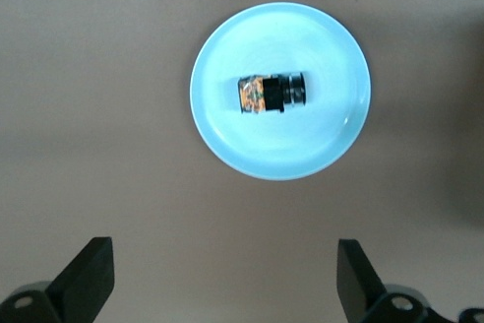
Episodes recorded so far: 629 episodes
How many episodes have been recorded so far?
So far, 629 episodes have been recorded.
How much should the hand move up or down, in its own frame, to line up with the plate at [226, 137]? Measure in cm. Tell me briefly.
Should be 1.6 cm up.
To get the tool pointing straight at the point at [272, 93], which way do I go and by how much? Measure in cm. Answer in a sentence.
Move the gripper 3.4 cm to the right and 6.5 cm up.
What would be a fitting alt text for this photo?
A small dark cylindrical item with a patterned end lies on a light blue plate, with two black gripper fingers in the foreground.
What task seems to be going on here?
Possibly picking up or placing a small item
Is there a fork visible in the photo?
No, there isn't.
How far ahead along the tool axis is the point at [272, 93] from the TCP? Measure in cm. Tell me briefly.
Estimated 22.1 cm.
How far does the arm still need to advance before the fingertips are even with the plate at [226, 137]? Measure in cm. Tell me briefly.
Around 25.7 cm to go.
